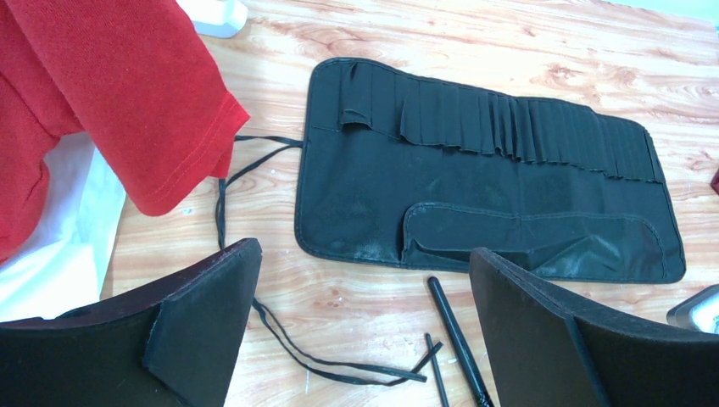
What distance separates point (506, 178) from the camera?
40.9 cm from the camera.
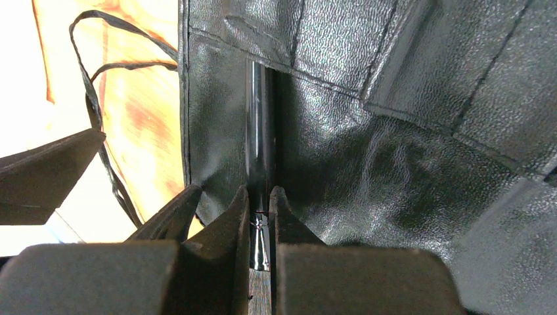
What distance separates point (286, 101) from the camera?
12.1 cm from the camera.
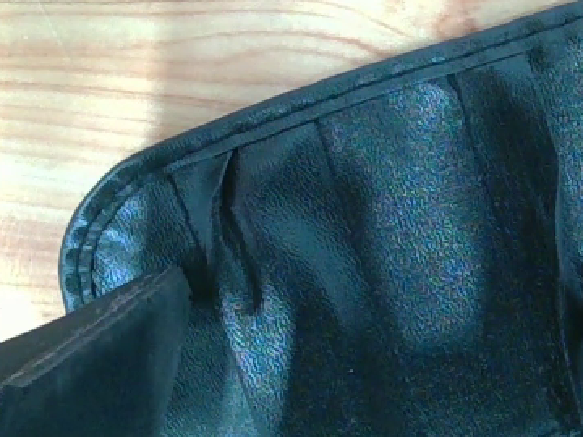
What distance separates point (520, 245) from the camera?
14.0 cm from the camera.
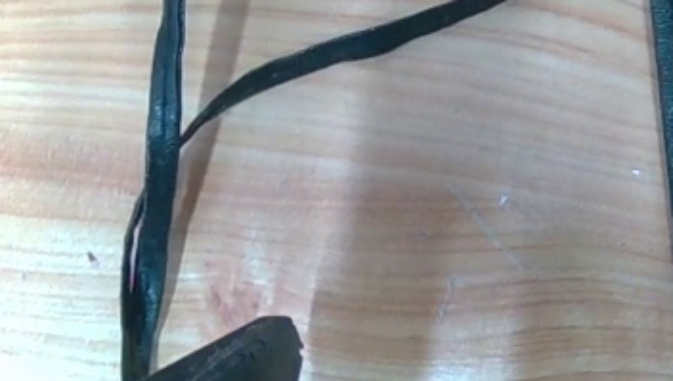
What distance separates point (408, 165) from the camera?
16.1 cm from the camera.
